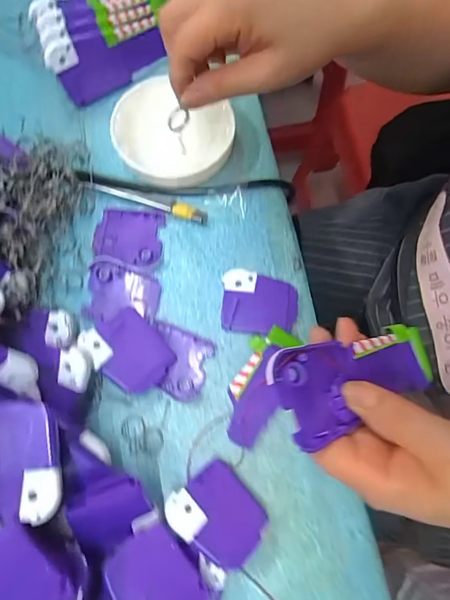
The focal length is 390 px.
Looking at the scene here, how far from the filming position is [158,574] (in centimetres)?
24.3

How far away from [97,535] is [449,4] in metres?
0.460

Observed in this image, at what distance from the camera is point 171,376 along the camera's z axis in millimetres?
308

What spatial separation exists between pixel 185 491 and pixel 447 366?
0.737 feet

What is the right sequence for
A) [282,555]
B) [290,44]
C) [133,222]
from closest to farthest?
[290,44] < [282,555] < [133,222]

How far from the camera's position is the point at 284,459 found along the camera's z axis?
0.970 feet

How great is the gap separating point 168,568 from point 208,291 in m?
0.197

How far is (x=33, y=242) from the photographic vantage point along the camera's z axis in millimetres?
326

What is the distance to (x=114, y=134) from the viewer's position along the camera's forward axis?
13.50 inches

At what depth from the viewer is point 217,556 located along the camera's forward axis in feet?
0.831

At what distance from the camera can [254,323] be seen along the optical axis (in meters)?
0.318

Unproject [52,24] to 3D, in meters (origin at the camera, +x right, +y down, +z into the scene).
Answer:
(-0.155, -0.249, 0.354)

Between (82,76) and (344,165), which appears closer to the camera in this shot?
(82,76)

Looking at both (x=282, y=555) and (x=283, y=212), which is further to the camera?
(x=283, y=212)

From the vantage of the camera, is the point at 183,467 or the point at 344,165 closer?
the point at 183,467

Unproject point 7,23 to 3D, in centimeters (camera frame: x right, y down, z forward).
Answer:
(-22.8, -29.1, 41.2)

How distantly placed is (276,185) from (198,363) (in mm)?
174

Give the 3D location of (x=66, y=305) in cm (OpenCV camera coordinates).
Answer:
(-13.3, 0.4, 32.8)

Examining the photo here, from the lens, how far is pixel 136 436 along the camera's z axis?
29.7 cm

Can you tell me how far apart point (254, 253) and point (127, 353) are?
135 millimetres

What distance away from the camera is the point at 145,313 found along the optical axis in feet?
1.067

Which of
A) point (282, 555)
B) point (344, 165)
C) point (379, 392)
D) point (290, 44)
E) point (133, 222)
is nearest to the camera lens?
point (379, 392)

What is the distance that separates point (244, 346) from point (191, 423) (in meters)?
0.072
